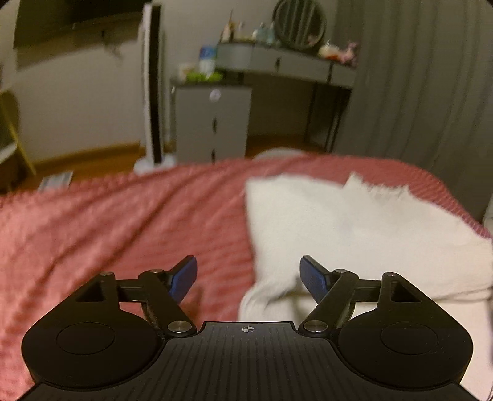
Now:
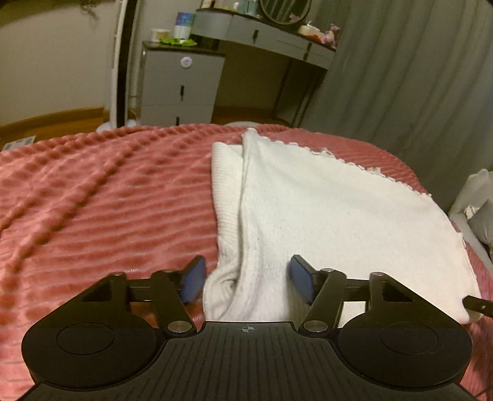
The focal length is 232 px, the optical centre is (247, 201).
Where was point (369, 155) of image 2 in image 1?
[398, 174]
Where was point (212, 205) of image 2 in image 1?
[247, 237]
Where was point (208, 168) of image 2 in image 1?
[243, 203]
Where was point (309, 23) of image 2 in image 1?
[328, 42]
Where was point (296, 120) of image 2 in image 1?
[329, 142]
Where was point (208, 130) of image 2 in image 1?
[242, 166]
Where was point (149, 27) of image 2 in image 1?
[174, 64]
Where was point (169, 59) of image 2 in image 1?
[198, 95]
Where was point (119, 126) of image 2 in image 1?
[156, 161]
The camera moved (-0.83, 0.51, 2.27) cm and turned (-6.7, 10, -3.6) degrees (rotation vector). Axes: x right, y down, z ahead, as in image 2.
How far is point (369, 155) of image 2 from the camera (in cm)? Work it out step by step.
Same point in image 1: (398, 174)
Lens distortion: too large to triangulate
Depth ≈ 43.0 cm
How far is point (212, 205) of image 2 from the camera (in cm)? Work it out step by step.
Same point in image 1: (247, 237)
Lens distortion: small
Without the rotation = (247, 237) rotated by (6.7, -10, 3.6) degrees = (205, 209)
Parallax in x = 205 - 212 = -7 px, too small to triangulate
Depth ≈ 21.6 cm
